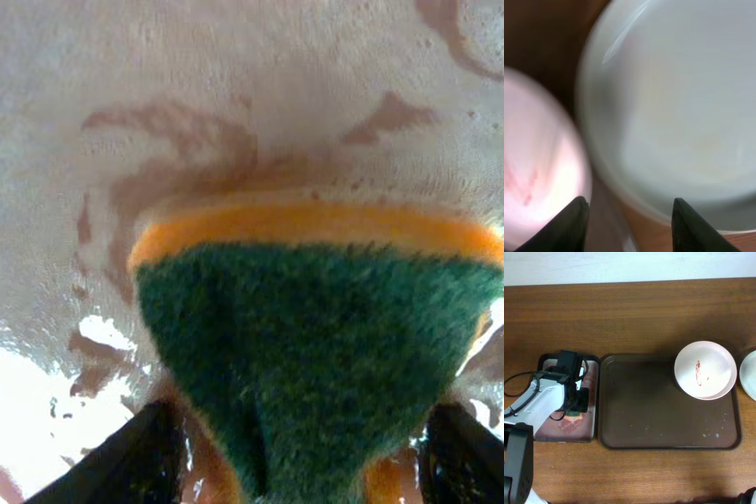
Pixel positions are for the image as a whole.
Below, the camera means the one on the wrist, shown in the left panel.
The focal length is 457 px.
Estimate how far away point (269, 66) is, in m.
0.070
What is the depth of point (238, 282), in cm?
7.0
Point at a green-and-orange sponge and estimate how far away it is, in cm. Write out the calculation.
Position in the image: (316, 322)
Edges: (159, 352), (467, 352)
Apparent size = 467 - 159 = 308 px
Real size: about 5.2 cm
Depth = focal length * real size / apparent size = 457 * 5.2 / 308 = 7.7 cm
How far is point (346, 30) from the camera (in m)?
0.069
